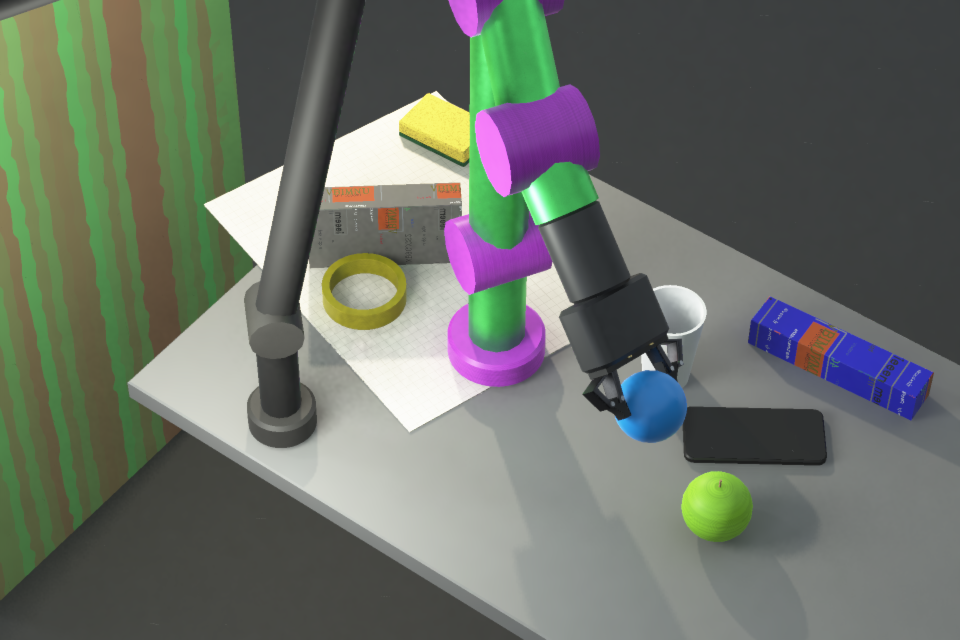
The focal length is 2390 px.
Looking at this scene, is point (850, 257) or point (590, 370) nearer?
point (590, 370)

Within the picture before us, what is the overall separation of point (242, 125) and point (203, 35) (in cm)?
85.2

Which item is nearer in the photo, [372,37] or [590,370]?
[590,370]

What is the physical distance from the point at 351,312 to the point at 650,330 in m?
0.518

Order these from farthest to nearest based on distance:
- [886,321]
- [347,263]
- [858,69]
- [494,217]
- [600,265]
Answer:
1. [858,69]
2. [886,321]
3. [347,263]
4. [494,217]
5. [600,265]

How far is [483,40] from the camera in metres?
2.188

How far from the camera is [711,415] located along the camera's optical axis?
2.537 metres

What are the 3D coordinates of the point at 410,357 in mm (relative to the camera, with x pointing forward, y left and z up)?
(2595, 75, -41)

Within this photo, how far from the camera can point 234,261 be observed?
11.017 feet

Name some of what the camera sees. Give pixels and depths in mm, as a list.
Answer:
- box (385, 222): 2632 mm
- phone (754, 436): 2518 mm

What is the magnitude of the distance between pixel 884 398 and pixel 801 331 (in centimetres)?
11.4

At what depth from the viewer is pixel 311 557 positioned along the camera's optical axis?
130.21 inches

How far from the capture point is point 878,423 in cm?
254.2

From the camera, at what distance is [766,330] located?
2583 millimetres

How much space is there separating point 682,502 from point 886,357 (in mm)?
300

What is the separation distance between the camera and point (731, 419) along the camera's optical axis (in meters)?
2.533

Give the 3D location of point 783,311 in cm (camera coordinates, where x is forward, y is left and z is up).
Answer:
(259.5, -32.9, 0.9)

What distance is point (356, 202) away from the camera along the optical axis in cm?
262.0
